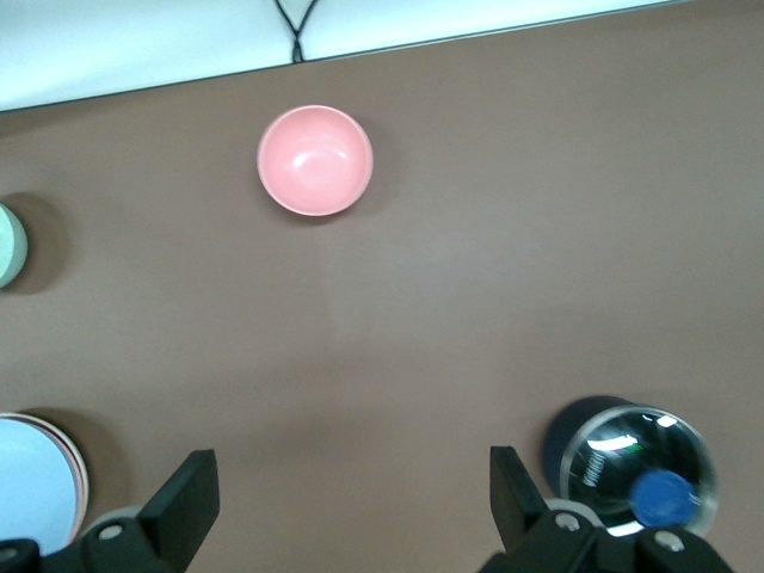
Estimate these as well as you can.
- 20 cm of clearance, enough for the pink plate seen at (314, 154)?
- yes
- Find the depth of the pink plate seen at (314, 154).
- Close to 22.9 in.
